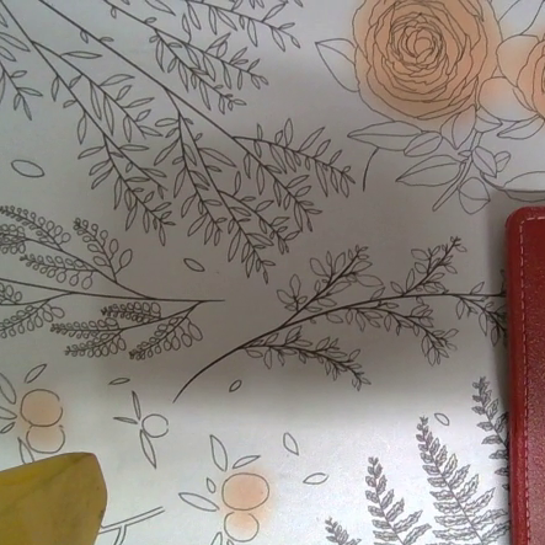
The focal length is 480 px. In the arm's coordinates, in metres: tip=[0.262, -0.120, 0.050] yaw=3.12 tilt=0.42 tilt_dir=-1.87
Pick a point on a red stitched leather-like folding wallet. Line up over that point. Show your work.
Red stitched leather-like folding wallet: at (533, 226)
Where the gripper would land: (322, 415)
Offset right in the image ≈ 0.056 m
Offset up in the image ≈ 0.050 m
Image right, in the arm's axes = (cos(yaw), sin(yaw)) = (cos(3.12), sin(3.12)) = (-1.000, 0.022)
Image up, in the arm's axes = (-sin(yaw), cos(yaw)) = (-0.022, -1.000)
Move = offset right × image right + offset up × image up = 0.056 × (-1.000, 0.022) + 0.050 × (-0.022, -1.000) = (-0.057, -0.049) m
Target = tip + move = (0.262, -0.120) + (-0.057, -0.049) = (0.205, -0.169) m
Length of the move = √((-0.057)² + (-0.049)²) = 0.075 m
Lined up to begin with (within 0.02 m)? 0.075 ≥ 0.02, so no
